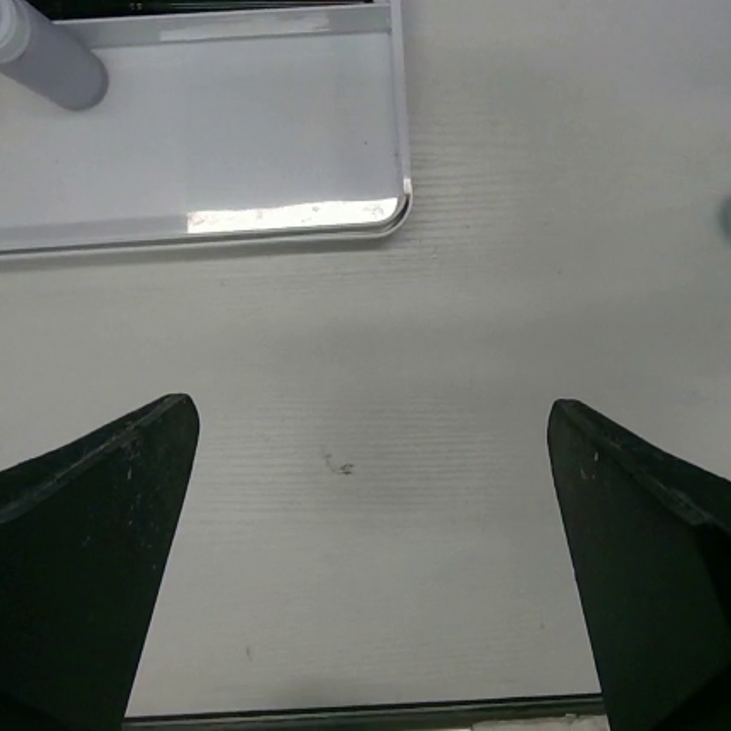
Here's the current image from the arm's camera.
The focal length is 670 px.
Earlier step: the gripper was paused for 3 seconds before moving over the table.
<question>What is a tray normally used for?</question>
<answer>Holding or carrying items</answer>
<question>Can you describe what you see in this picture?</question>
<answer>Two dark gripper fingers reach over a pale tabletop, with part of a shallow white tray holding a grey cylindrical object at the upper left.</answer>
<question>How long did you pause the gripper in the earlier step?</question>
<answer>I paused the gripper for 3 seconds.</answer>
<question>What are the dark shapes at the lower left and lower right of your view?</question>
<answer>They are the two fingers of my gripper.</answer>
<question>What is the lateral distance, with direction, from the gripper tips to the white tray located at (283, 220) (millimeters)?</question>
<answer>54 mm left</answer>
